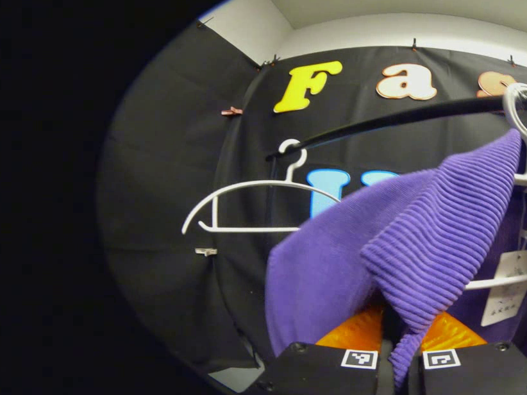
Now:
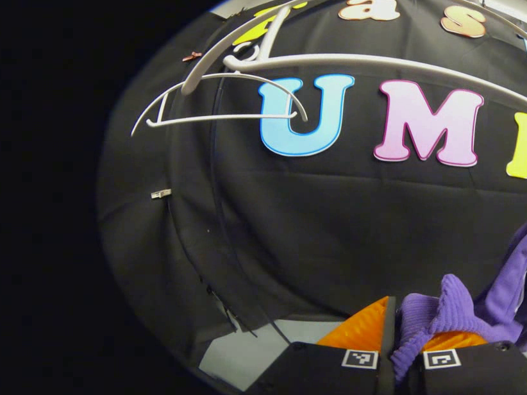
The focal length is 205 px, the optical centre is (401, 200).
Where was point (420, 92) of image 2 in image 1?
hidden
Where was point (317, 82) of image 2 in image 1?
[363, 178]
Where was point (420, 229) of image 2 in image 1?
hidden
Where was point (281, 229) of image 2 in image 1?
hidden
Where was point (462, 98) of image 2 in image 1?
hidden
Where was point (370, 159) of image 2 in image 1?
hidden
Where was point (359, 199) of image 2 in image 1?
hidden
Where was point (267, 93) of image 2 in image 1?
[315, 178]
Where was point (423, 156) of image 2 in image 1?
hidden
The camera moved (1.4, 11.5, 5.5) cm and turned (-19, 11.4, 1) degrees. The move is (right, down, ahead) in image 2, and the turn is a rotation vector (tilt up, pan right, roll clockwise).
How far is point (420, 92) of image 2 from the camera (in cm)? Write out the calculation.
Match in image 1: hidden, so can't triangulate
Depth ≈ 55.2 cm
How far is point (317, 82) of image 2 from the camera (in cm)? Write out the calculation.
Match in image 1: (363, 178)
Lens distortion: too large to triangulate
Depth ≈ 50.2 cm
